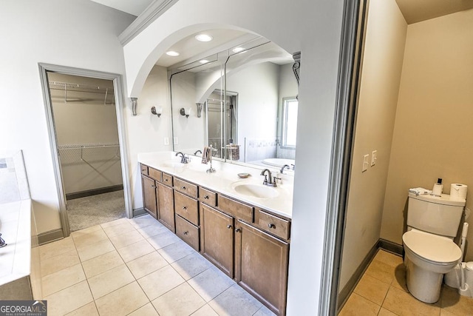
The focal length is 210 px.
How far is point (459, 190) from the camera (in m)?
1.851
